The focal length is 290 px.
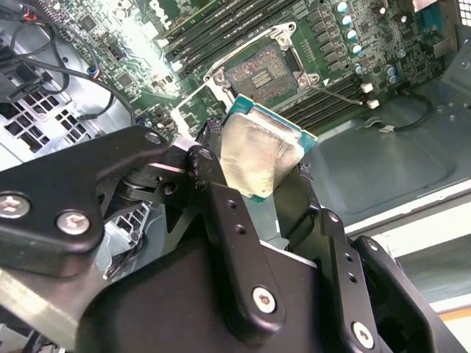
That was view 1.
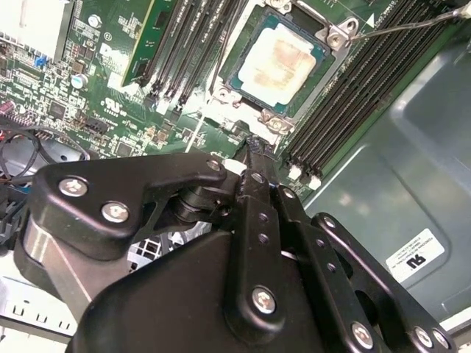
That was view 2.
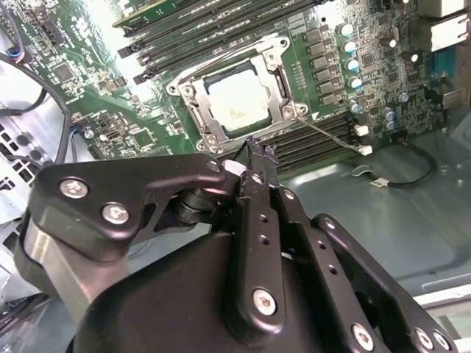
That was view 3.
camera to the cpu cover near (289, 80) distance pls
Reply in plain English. Its depth is about 23.3 cm.
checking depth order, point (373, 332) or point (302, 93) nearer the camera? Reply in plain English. Point (373, 332) is in front.
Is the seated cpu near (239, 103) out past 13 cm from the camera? yes
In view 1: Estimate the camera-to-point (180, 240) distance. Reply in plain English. Maybe 9.4 cm.
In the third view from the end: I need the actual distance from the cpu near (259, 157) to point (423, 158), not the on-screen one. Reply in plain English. ~16.5 cm
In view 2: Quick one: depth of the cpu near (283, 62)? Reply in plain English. Close to 19.7 cm.
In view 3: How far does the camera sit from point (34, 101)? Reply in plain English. It's roughly 25.2 cm from the lens.
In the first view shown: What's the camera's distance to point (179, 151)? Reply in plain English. About 11.7 cm.
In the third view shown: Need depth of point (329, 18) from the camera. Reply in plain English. It's roughly 21.0 cm from the lens.
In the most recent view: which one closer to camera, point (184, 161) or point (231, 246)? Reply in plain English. That's point (231, 246).
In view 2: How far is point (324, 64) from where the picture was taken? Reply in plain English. Depth: 20.4 cm.
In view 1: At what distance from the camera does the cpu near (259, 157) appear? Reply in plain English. Roughly 14.6 cm.
